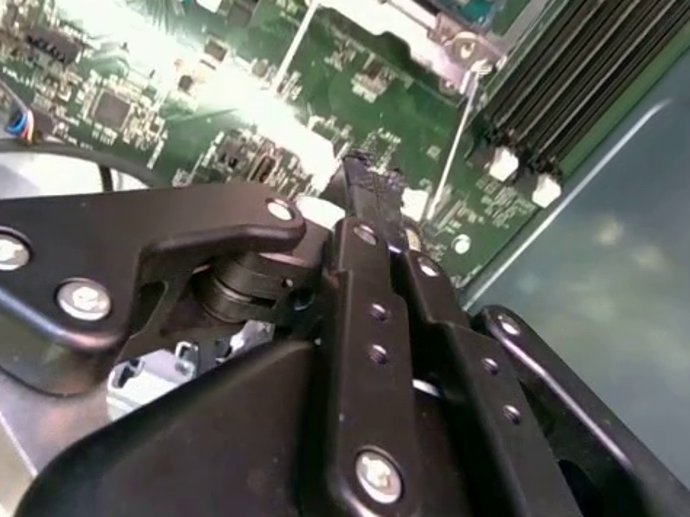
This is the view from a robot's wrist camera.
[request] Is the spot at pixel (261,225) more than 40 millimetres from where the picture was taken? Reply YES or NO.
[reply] YES
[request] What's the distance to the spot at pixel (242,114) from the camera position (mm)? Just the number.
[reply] 210
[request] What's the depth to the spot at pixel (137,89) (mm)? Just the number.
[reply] 203
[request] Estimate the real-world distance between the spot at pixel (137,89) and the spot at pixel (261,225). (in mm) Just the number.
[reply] 127
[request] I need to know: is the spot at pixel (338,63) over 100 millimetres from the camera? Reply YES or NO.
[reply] YES
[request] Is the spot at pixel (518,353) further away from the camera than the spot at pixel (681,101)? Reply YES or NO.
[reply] NO
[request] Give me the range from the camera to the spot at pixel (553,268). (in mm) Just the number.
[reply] 218
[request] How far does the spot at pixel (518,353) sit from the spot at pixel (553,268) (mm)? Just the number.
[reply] 114
